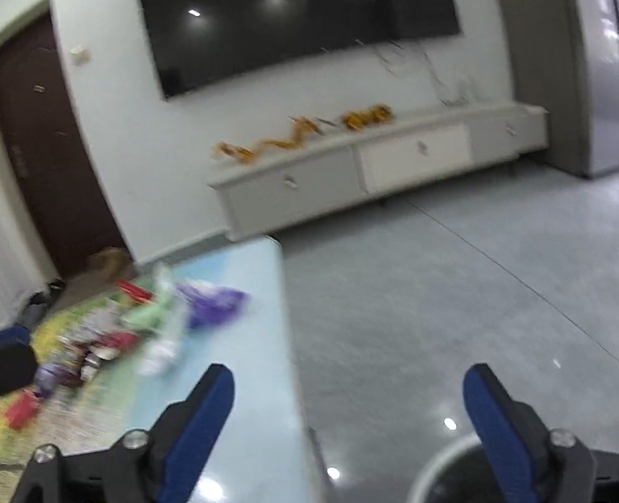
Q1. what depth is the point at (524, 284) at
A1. 37 inches

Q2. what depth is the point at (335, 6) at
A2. 54 inches

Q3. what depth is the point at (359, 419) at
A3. 29 inches

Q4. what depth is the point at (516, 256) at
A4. 43 inches

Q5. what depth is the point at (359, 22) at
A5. 56 inches

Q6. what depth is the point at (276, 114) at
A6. 63 inches

